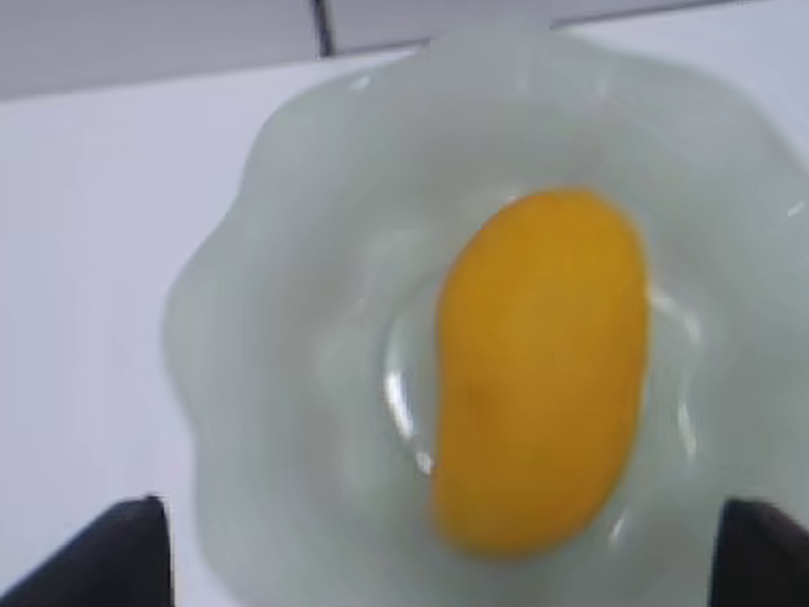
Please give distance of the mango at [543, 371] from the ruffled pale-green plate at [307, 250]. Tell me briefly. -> From the mango at [543, 371] to the ruffled pale-green plate at [307, 250] it is 8.4 cm.
